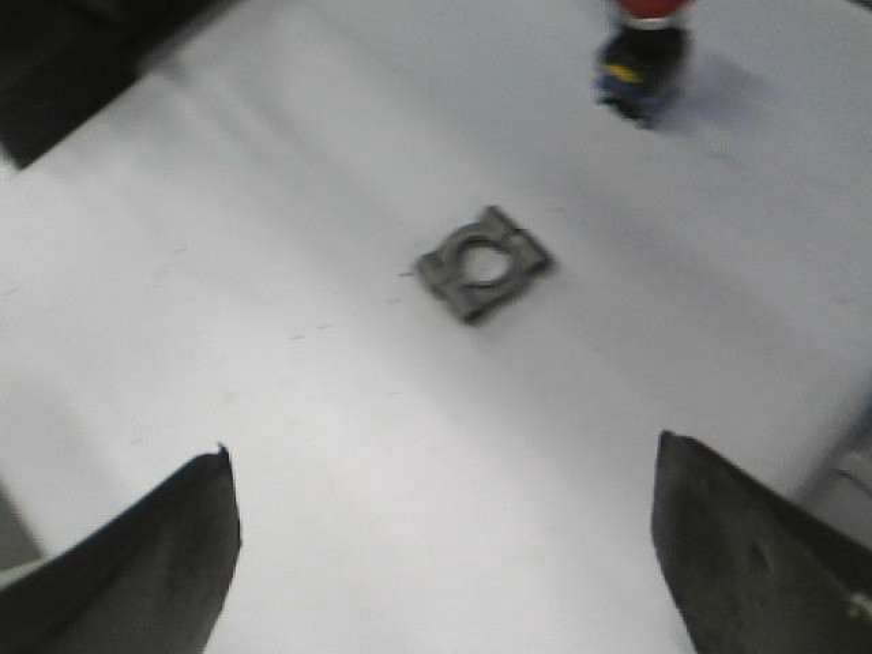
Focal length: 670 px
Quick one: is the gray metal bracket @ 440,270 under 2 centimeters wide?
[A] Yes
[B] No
B

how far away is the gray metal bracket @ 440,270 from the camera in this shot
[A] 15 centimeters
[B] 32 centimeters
B

